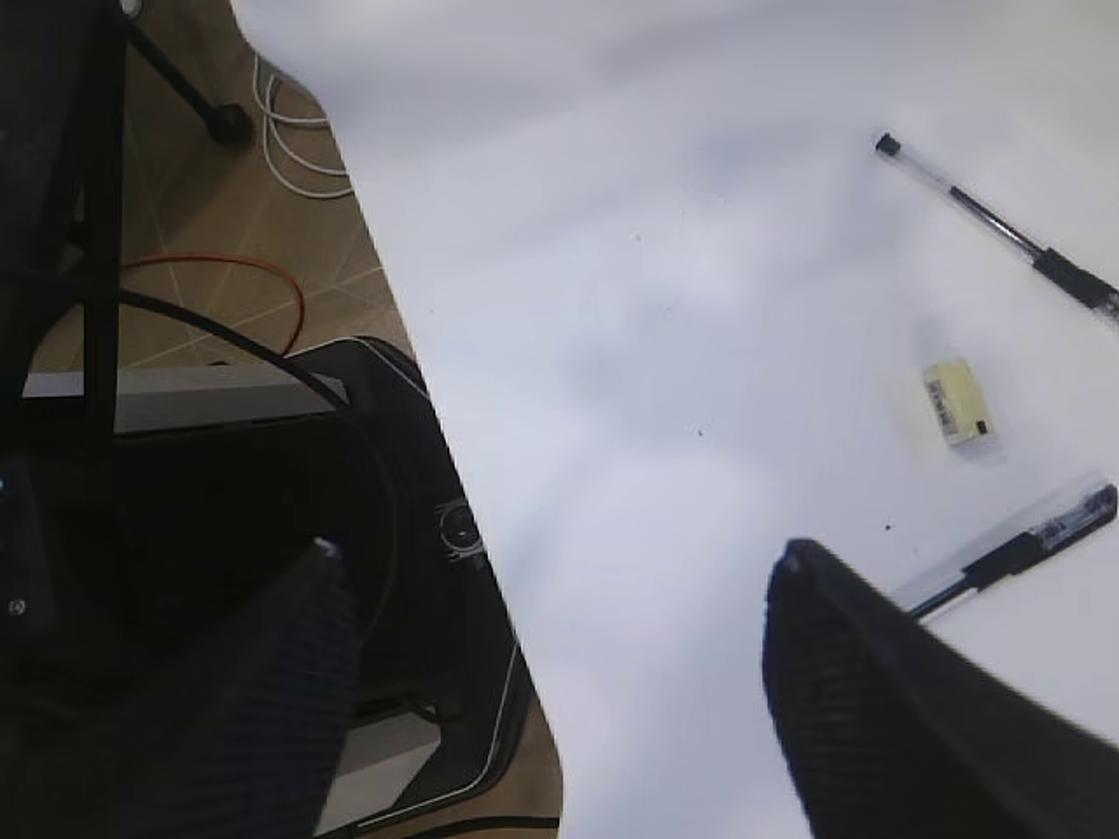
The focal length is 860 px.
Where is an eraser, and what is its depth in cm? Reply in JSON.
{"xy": [959, 401], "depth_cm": 33.8}
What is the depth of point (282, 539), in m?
0.66
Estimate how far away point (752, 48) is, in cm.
39.9
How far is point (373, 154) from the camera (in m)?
0.41
